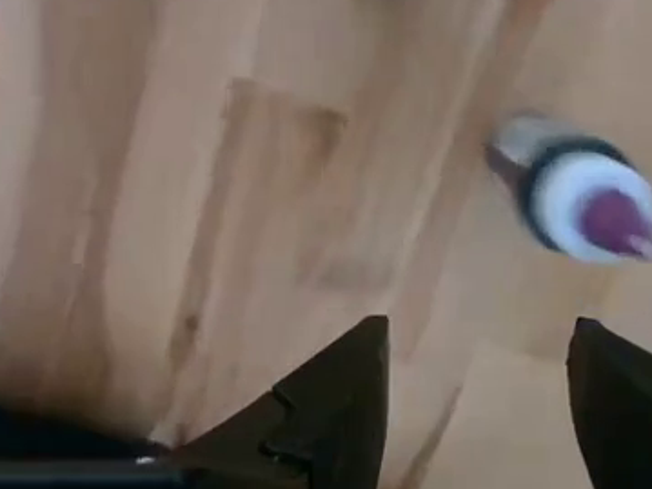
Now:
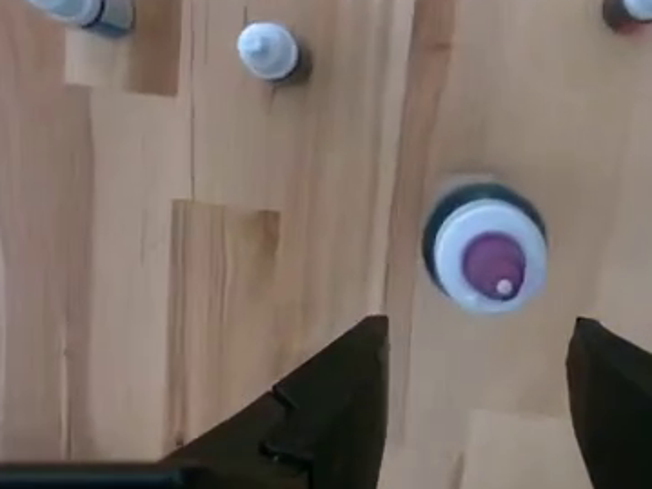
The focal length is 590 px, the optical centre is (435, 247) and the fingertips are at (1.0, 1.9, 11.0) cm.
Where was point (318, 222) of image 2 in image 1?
[379, 134]
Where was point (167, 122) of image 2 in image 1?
out of view
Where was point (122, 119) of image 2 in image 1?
out of view
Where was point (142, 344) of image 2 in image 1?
[173, 218]
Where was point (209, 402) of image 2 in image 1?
[231, 291]
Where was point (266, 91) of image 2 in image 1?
out of view
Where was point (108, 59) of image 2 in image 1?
out of view
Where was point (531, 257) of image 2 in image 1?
[650, 219]
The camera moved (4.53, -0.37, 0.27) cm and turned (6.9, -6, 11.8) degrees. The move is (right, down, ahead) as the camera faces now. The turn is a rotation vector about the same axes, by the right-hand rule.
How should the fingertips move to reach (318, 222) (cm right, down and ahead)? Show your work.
In image 1: (379, 134)
Lens distortion: small
With the camera's turn undone = (379, 134) rotated by (-6.9, 6, -11.8) degrees = (427, 214)
Shift in x = 427 - 318 = 109 px
Pixels from centre = 427 - 435 = -8 px
Depth = (focal length · move right - pixels from centre · move ahead) / shift = (590 · 4.53 - (-8) · 0.27) / 109 = (2672.7 - (-2.16)) / 109 = 2674.86 / 109 = 24.5 cm
Right of the camera = (x - centre x) · depth / focal length = (318 - 435) · 24.5 / 590 = -4.9 cm
Down from the camera = (y - centre y) · depth / focal length = (222 - 247) · 24.5 / 590 = -1.0 cm
From the fingertips = (right, down, depth) - fingertips = (-4.9, -1.0, 24.5) - (1.0, 1.9, 11.0) = (-5.9, -2.9, 13.5) cm
Between the fingers? no
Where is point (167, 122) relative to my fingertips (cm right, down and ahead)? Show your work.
In image 1: out of view, so can't triangulate
Depth by eye ≈ 23.7 cm
Right of the camera = (x - centre x) · depth / focal length = (167 - 435) · 23.7 / 590 = -10.8 cm
Down from the camera = (y - centre y) · depth / focal length = (122 - 247) · 23.7 / 590 = -5.0 cm
From the fingertips = (right, down, depth) - fingertips = (-10.8, -5.0, 23.7) - (1.0, 1.9, 11.0) = (-11.8, -6.9, 12.7) cm
Between the fingers? no
